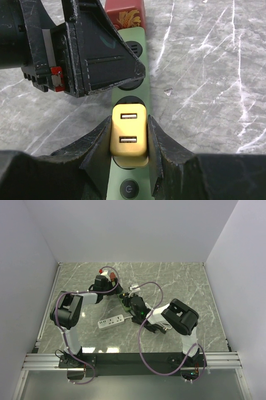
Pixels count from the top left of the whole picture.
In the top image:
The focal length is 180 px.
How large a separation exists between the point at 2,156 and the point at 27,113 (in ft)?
0.77

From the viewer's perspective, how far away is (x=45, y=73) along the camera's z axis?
0.428 feet

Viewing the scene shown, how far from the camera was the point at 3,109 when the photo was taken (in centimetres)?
25.0

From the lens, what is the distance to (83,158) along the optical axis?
3.9 cm

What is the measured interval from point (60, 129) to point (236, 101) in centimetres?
21.0

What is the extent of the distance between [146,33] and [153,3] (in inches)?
2.66

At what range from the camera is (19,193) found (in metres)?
0.03

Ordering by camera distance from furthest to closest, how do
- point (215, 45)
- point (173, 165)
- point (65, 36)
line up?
1. point (215, 45)
2. point (65, 36)
3. point (173, 165)

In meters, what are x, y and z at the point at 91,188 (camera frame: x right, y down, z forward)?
(-0.011, 0.023, 0.047)

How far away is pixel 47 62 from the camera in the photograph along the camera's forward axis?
0.13m

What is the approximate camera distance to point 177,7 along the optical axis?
276mm

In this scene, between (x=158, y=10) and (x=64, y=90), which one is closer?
(x=64, y=90)

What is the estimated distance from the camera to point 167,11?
0.28 metres

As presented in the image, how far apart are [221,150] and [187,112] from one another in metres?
0.05

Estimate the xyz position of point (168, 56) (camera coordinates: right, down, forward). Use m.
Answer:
(0.048, -0.059, 0.238)

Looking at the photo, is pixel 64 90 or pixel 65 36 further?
pixel 64 90

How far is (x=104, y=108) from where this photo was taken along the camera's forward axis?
0.723 feet

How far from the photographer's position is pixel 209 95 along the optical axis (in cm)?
20.2

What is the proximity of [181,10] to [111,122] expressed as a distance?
231mm

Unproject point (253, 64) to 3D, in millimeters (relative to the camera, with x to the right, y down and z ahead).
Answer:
(145, -43, 209)

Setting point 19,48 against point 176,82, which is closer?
point 19,48

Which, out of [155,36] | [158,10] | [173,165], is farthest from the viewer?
[158,10]

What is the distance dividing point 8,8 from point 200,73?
0.643 feet
